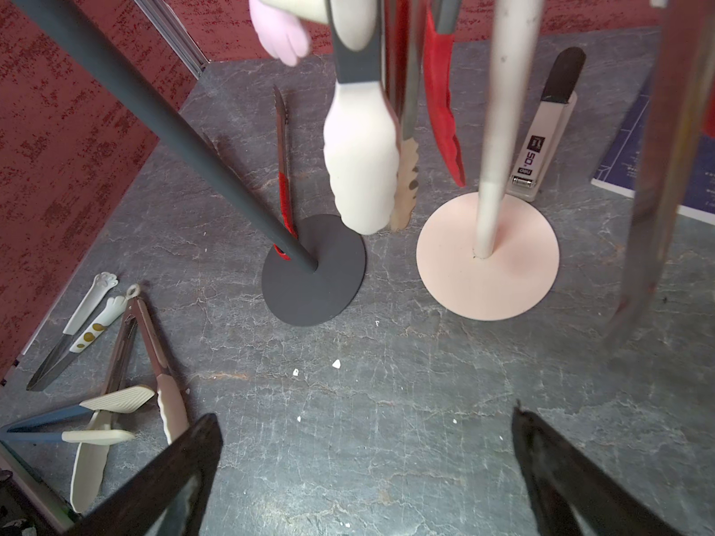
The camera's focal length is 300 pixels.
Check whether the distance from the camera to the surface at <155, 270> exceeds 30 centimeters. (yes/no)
yes
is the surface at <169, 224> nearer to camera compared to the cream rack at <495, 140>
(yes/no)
no
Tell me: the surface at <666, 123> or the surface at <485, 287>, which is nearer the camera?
The surface at <666, 123> is the nearer one.
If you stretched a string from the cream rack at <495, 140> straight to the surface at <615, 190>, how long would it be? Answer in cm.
That's roughly 22.4 centimeters.
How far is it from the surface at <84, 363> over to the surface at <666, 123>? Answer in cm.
Approximately 61.3 centimeters.
